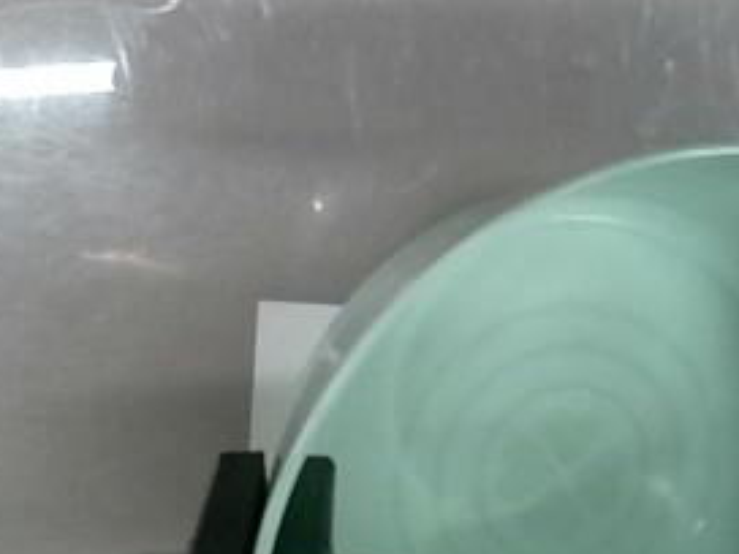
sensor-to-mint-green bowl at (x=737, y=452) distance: 20.0 centimeters
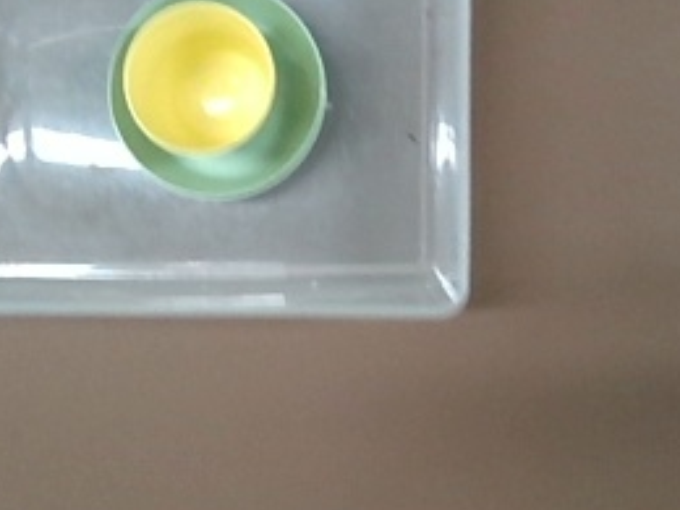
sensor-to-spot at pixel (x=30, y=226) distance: 60.8 centimeters
